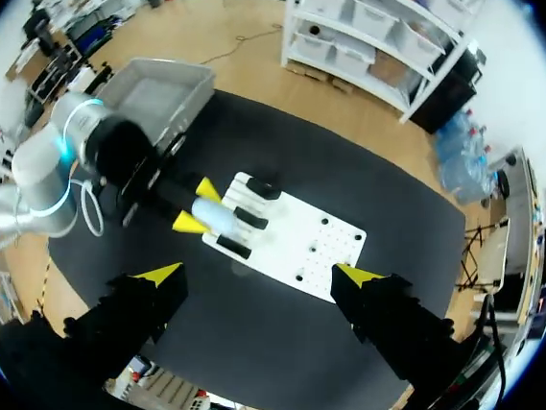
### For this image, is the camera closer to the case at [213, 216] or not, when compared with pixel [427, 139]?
yes

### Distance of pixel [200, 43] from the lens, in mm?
about 1524 mm

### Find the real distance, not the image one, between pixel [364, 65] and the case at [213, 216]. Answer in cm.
about 157.5 cm

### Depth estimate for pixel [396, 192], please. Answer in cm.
about 42.4 cm

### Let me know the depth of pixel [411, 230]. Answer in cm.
about 40.4 cm

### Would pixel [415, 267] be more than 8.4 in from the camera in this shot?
yes

